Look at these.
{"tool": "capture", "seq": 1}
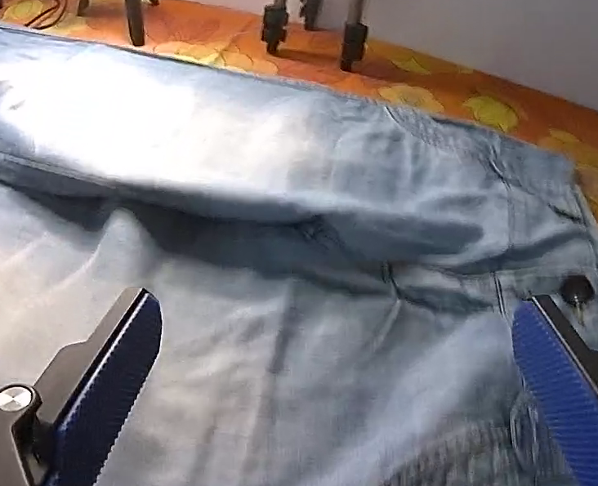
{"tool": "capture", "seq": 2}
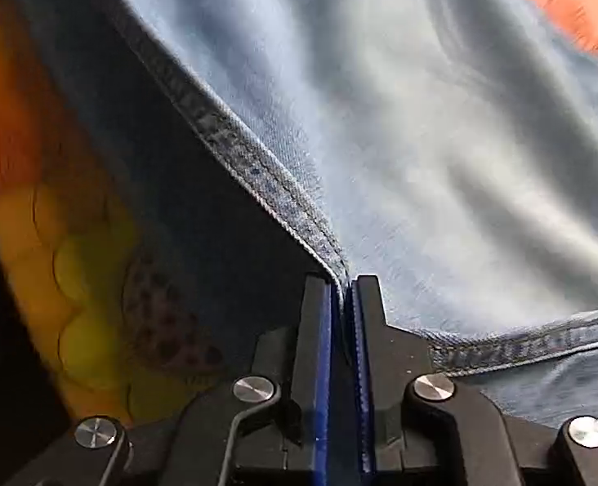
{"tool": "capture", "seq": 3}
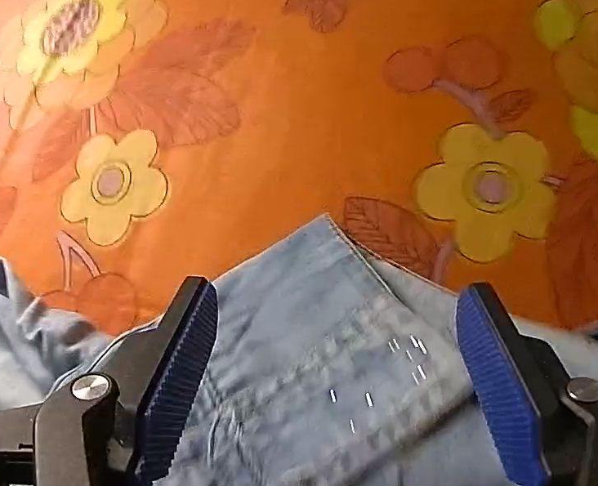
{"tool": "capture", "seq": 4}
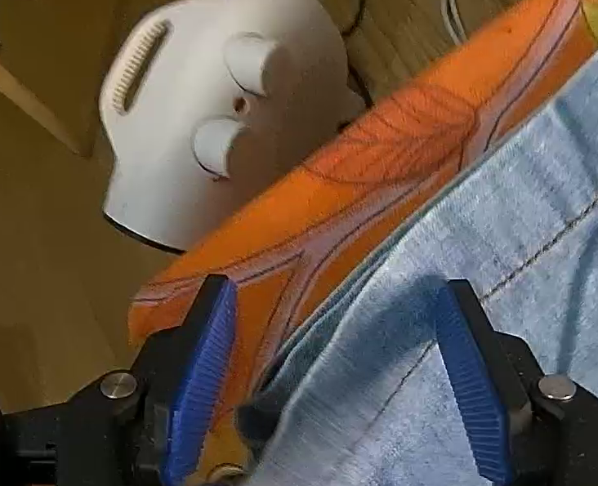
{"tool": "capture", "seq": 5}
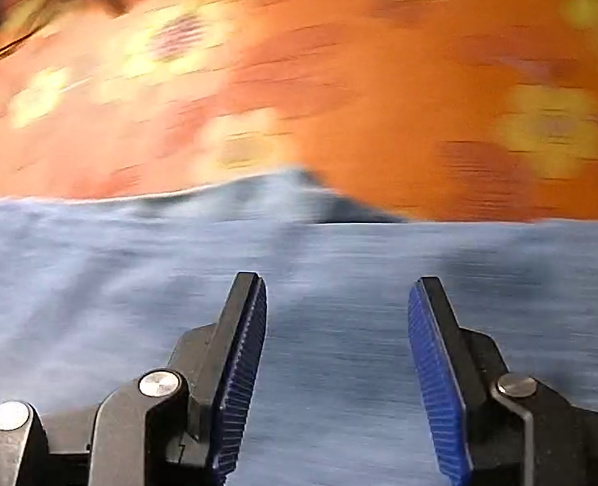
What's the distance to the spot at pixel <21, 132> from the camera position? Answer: around 422 millimetres
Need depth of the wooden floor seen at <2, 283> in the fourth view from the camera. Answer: around 849 millimetres
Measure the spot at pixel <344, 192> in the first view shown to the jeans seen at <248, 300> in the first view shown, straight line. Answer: around 108 millimetres
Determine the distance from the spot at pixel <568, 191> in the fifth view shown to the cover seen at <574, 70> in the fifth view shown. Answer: around 95 millimetres
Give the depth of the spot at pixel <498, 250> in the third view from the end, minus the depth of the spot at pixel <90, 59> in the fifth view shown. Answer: -214 millimetres
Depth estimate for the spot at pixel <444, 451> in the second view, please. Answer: around 72 millimetres
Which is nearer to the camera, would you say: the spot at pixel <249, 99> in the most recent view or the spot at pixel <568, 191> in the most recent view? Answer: the spot at pixel <568, 191> in the most recent view
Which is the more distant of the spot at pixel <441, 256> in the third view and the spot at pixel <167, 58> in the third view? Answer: the spot at pixel <167, 58> in the third view
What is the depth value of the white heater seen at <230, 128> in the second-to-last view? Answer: around 332 millimetres
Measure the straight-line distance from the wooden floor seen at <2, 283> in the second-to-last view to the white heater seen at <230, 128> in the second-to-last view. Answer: around 753 millimetres
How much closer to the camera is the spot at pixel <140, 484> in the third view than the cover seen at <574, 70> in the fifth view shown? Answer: 218 millimetres
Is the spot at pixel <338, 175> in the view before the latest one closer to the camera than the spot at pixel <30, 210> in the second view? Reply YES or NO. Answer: YES
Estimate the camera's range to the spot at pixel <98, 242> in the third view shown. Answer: around 269 millimetres
